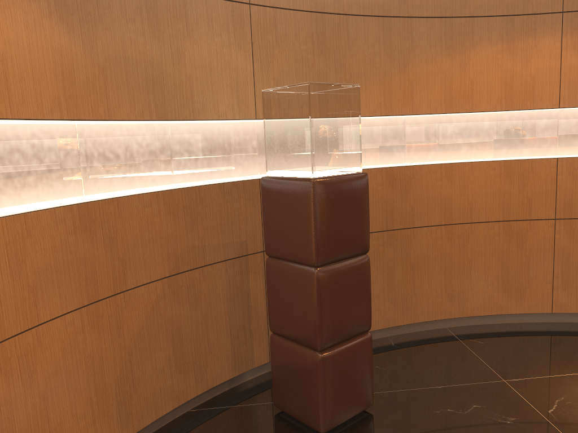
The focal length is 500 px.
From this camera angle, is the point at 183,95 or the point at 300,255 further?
the point at 183,95

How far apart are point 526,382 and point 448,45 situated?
2.58 m

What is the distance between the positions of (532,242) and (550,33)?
5.59 ft

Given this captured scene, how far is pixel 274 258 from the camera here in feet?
9.85

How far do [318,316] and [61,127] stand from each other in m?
1.62

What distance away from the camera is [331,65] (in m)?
3.69

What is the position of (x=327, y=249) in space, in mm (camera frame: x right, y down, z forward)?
(211, 180, 2730)

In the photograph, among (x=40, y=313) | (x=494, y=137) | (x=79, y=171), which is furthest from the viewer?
(x=494, y=137)

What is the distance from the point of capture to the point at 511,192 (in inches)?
166

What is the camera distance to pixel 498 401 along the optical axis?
318 centimetres

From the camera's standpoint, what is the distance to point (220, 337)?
334cm

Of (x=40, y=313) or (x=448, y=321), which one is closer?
(x=40, y=313)

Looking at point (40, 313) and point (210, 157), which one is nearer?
point (40, 313)

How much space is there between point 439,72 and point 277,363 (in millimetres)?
2595

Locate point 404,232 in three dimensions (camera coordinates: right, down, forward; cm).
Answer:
(95, 13, 412)

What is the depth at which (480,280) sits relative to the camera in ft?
14.2

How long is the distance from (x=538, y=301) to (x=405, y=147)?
181 cm

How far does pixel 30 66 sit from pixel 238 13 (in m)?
1.47

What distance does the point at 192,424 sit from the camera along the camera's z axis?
308 centimetres

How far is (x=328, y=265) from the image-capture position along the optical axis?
2783mm

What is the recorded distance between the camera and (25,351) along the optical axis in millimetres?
2203

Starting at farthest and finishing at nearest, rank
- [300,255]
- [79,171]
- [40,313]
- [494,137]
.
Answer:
[494,137], [300,255], [79,171], [40,313]

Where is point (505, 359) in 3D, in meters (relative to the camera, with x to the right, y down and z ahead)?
(1.62, 1.07, 3.74)
